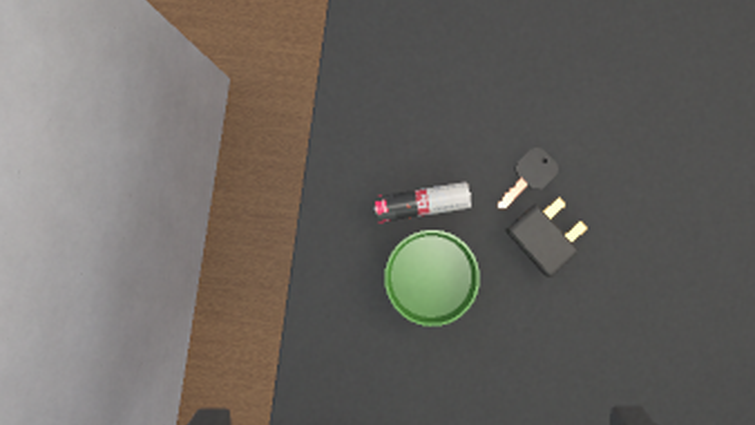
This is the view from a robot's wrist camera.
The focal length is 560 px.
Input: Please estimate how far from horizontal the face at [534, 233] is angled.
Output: approx. 1 degree
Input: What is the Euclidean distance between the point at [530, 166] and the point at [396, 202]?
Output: approx. 4in
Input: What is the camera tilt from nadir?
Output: approx. 5 degrees
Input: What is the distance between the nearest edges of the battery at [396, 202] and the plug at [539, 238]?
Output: approx. 1in
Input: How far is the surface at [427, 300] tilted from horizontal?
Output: approx. 0 degrees
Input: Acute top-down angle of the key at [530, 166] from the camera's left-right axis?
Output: approx. 45 degrees
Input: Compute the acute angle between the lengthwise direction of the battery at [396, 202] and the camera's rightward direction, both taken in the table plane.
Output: approx. 9 degrees
